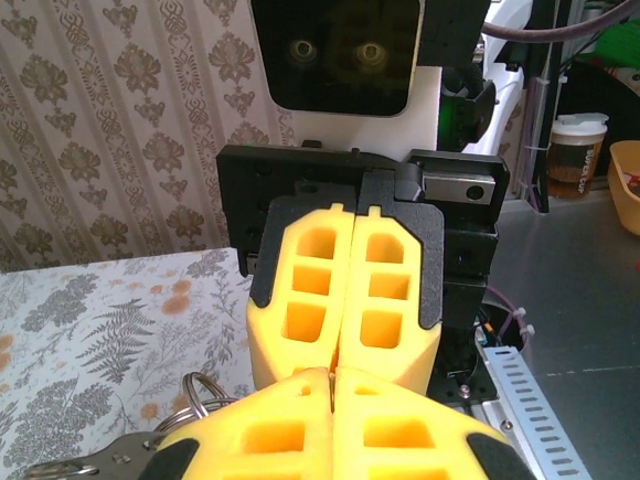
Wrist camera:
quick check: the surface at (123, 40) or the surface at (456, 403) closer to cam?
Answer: surface at (456, 403)
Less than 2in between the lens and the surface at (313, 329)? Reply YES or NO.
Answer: NO.
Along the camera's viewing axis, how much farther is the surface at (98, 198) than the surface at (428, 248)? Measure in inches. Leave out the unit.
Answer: 24.8
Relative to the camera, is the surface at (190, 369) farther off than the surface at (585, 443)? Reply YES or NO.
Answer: YES.
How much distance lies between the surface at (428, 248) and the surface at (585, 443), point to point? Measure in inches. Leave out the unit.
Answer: 16.2
